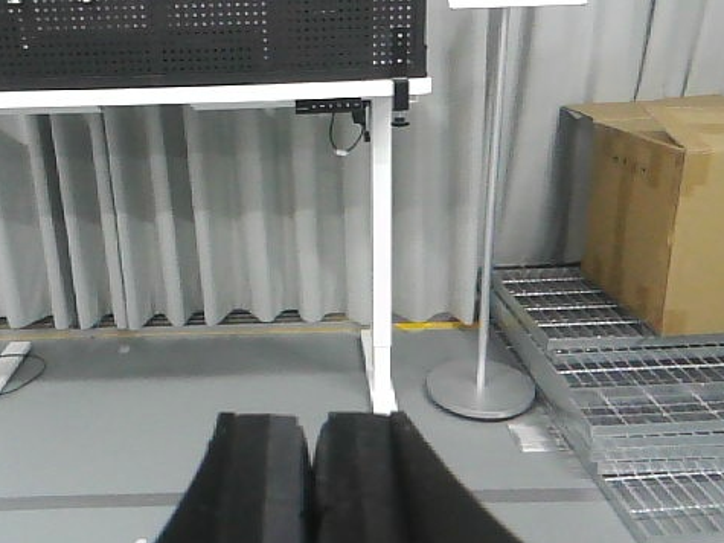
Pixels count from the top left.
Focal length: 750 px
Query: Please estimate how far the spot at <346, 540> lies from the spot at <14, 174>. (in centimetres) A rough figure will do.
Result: about 234 cm
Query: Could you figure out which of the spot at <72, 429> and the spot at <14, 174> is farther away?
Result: the spot at <14, 174>
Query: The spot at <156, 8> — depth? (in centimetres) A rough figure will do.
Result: about 137 cm
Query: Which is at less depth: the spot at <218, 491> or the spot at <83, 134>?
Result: the spot at <218, 491>
